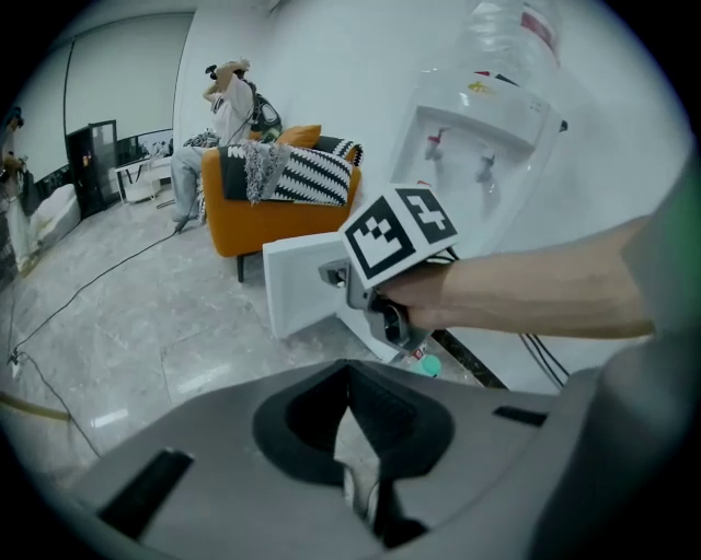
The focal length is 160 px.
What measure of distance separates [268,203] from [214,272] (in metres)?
0.47

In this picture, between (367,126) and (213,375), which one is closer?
(213,375)

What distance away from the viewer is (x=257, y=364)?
1.562 feet

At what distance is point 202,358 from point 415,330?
2.155ft

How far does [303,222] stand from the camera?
0.71 metres

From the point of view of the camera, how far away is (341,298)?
64.1 centimetres

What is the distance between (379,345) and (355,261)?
0.51 meters

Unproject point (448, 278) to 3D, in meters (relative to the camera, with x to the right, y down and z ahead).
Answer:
(0.080, -0.001, 0.121)

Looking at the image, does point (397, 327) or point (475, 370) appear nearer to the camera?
point (397, 327)

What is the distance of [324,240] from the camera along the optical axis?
386mm

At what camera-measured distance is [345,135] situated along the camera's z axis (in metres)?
0.74

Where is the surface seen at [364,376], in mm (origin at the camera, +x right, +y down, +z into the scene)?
(9, 55, 85)

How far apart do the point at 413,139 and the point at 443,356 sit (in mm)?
848

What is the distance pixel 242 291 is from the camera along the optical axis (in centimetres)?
66.9

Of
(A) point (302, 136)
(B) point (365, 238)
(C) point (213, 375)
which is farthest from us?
(A) point (302, 136)

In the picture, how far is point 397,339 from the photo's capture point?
0.18 m

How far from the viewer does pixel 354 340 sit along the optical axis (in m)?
0.65

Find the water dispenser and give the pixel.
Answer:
[482,143]
